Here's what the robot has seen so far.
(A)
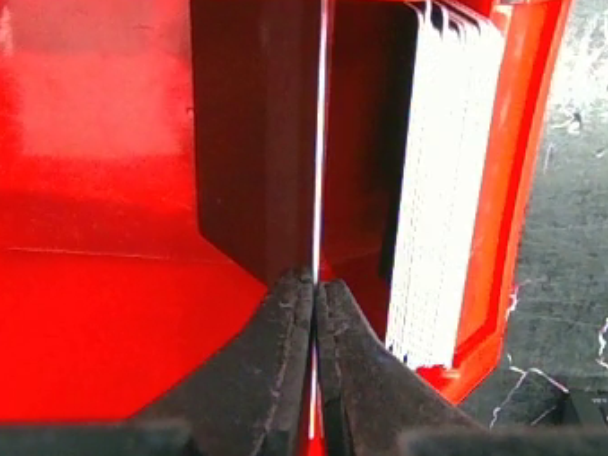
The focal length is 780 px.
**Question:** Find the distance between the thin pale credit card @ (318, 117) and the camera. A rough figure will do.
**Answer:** The camera is 16 centimetres from the thin pale credit card @ (318, 117).

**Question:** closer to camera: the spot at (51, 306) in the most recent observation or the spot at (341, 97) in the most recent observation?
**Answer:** The spot at (341, 97) in the most recent observation, it seems.

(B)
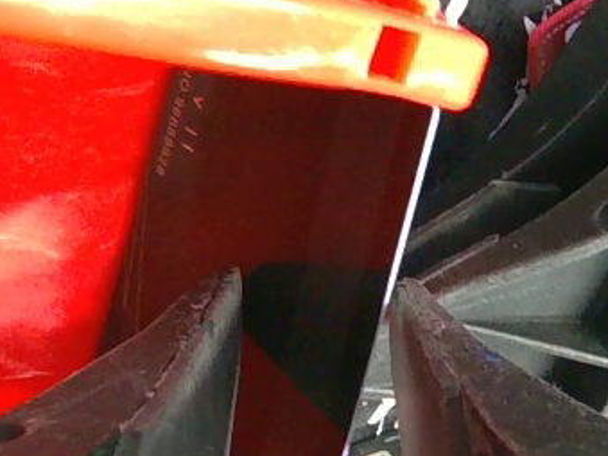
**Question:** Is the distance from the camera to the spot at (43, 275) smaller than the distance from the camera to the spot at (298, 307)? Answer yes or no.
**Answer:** No

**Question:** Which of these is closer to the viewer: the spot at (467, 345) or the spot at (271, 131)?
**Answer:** Looks like the spot at (467, 345).

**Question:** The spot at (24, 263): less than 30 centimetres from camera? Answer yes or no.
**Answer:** Yes

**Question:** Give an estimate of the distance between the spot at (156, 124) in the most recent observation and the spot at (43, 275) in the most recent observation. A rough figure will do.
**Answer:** ~4 centimetres

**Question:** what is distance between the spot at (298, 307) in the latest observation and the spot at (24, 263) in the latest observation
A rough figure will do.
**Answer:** roughly 7 centimetres

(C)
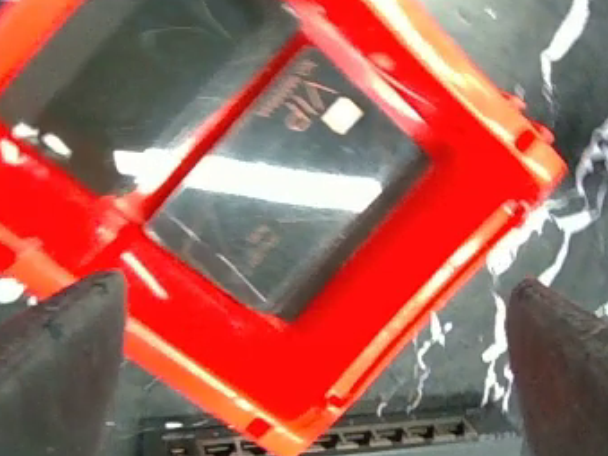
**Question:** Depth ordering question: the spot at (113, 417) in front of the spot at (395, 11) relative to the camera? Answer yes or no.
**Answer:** No

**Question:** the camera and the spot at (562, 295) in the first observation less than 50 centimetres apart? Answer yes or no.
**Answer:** Yes

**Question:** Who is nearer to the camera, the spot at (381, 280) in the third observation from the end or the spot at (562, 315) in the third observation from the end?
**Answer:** The spot at (381, 280) in the third observation from the end is the nearer one.

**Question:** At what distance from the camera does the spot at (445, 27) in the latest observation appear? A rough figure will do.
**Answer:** About 28 centimetres from the camera.

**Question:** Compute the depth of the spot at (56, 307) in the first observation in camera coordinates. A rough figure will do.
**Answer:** Approximately 22 centimetres.

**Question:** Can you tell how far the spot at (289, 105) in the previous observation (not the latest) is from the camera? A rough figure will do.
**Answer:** Close to 14 centimetres.

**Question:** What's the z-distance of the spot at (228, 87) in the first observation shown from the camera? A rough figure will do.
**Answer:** Around 19 centimetres.

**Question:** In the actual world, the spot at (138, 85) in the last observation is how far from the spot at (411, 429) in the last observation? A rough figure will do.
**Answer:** Estimated: 18 centimetres.

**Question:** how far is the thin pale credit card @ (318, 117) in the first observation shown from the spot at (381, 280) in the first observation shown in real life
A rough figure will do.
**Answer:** It comes to 5 centimetres.

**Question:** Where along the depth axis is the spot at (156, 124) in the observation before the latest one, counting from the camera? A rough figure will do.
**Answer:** It's roughly 17 centimetres from the lens.

